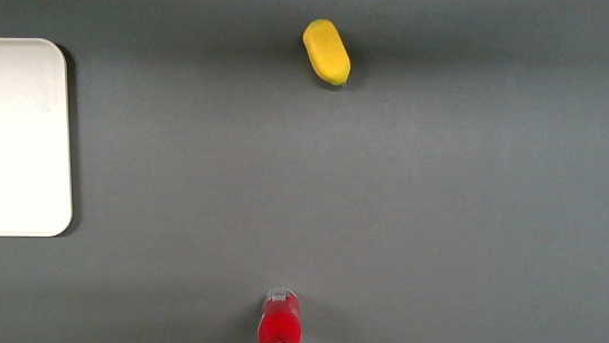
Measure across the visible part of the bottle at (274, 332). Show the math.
Physical span ~ 5.0 cm
Endpoints: (258, 332), (300, 332)
Apparent span = 300 - 258 = 42 px
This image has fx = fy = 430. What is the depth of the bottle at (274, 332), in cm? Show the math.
Depth = focal length * physical span / apparent span = 430 * 5.0 / 42 = 51.2 cm
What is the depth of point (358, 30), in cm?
57.9
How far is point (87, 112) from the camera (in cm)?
58.8
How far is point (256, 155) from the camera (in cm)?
59.6
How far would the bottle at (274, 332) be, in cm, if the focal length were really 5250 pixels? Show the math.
Depth = focal length * physical span / apparent span = 5250 * 5.0 / 42 = 625.0 cm
